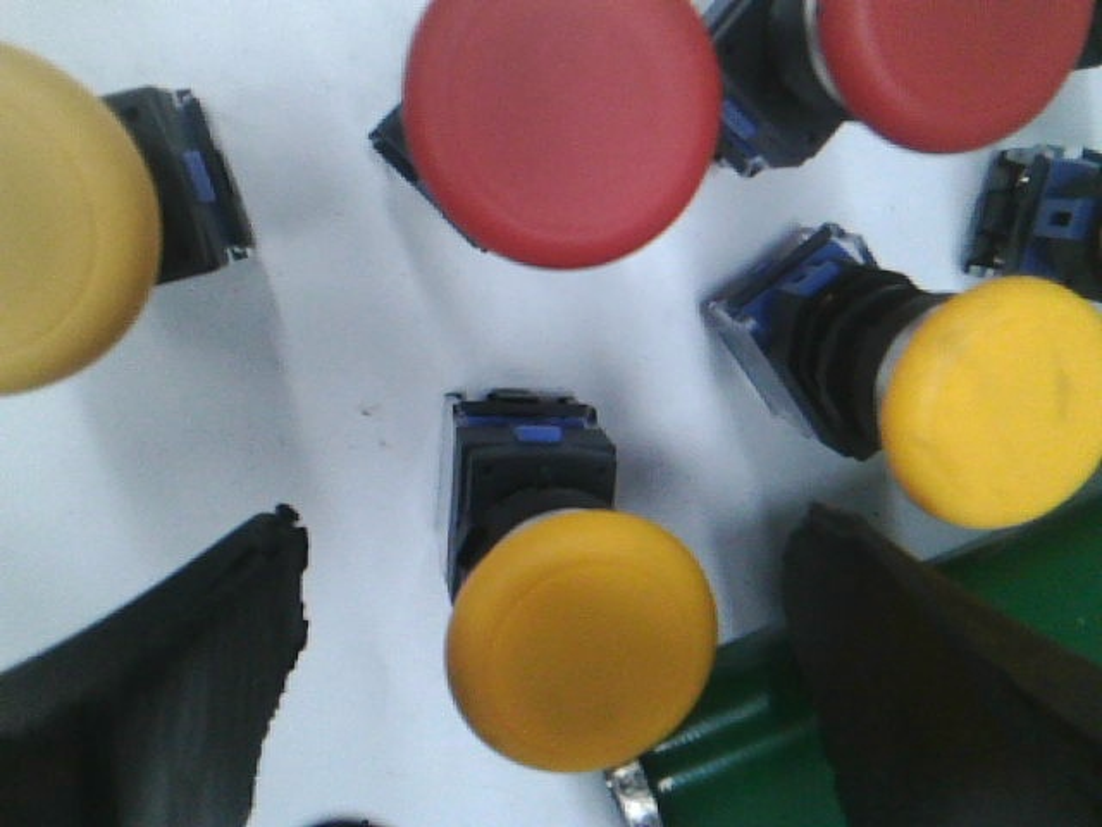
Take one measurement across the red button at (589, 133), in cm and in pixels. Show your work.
Actual size ≈ 3.7 cm
Opposite edges: (407, 133), (717, 133)
Size in pixels = 717 - 407 = 310 px
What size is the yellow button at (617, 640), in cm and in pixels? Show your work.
Actual size ≈ 3.7 cm
Opposite edges: (448, 640), (715, 640)
Size in pixels = 715 - 448 = 267 px
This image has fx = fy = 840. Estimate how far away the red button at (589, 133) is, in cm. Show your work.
Depth = focal length · actual size / size in pixels = 840 · 3.7 / 310 = 10.0 cm
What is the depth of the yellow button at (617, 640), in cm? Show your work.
Depth = focal length · actual size / size in pixels = 840 · 3.7 / 267 = 11.6 cm
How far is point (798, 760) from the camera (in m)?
0.134
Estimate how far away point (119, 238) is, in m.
0.091
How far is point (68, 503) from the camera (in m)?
0.169
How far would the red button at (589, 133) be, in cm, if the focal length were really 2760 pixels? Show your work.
Depth = focal length · actual size / size in pixels = 2760 · 3.7 / 310 = 32.9 cm
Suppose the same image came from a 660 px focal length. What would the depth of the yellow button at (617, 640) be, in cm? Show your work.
Depth = focal length · actual size / size in pixels = 660 · 3.7 / 267 = 9.1 cm
